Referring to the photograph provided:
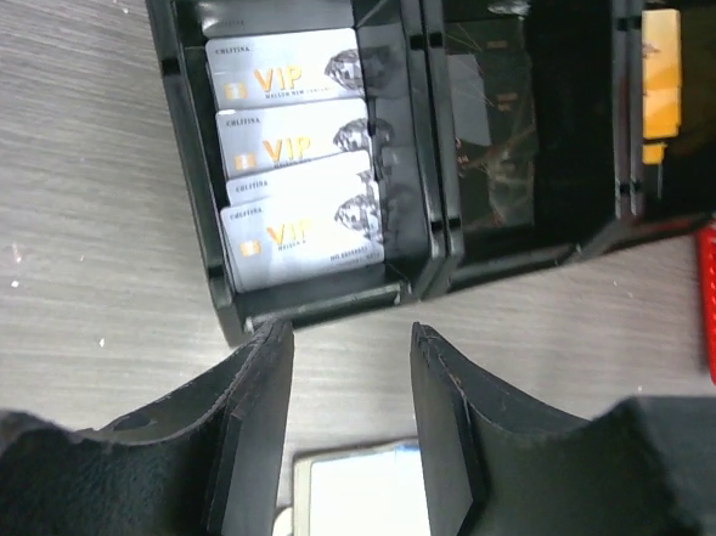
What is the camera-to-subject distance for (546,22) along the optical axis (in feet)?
0.974

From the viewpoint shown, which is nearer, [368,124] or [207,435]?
[207,435]

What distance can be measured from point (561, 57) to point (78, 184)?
29.4 centimetres

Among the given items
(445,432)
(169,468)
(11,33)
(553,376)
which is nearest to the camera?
(169,468)

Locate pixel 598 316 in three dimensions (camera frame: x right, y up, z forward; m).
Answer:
(0.198, -0.040, 0.389)

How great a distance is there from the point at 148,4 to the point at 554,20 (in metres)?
0.230

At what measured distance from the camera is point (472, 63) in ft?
1.005

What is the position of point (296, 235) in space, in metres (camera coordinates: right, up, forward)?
(-0.037, 0.020, 0.290)

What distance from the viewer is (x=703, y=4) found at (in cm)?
32.9

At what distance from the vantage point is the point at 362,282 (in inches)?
11.33

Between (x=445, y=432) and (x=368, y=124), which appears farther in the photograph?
(x=368, y=124)

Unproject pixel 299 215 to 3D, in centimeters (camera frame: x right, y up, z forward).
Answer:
(-3.5, 3.1, 28.8)

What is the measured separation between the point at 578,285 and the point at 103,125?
1.143 feet

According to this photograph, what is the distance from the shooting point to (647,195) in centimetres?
36.7

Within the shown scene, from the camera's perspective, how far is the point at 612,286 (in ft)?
1.274

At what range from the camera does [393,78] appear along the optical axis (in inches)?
9.82

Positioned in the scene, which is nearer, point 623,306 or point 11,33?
point 11,33

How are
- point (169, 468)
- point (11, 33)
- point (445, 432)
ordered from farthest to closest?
point (11, 33) → point (445, 432) → point (169, 468)

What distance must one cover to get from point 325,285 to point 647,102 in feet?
0.879

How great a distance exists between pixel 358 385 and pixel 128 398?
5.87 inches

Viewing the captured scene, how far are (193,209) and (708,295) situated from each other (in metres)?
0.423

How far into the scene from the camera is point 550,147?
0.319 metres

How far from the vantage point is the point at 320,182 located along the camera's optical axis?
0.287m
